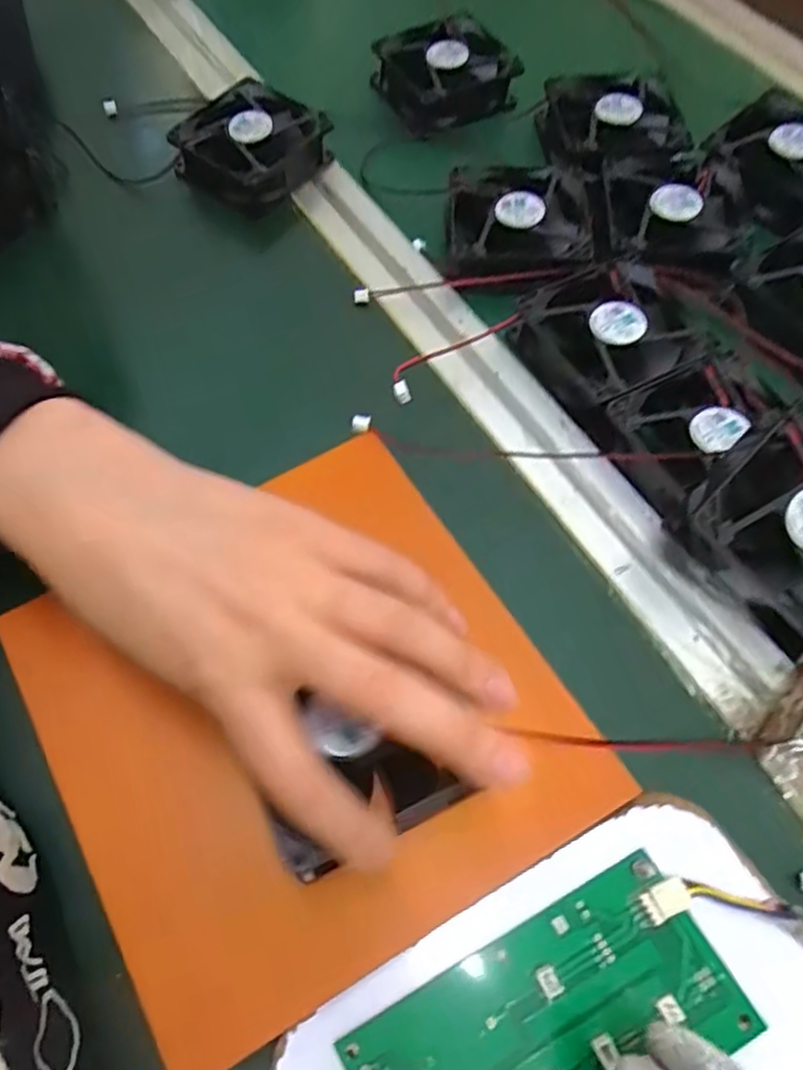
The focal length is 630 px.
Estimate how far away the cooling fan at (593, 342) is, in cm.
34.3
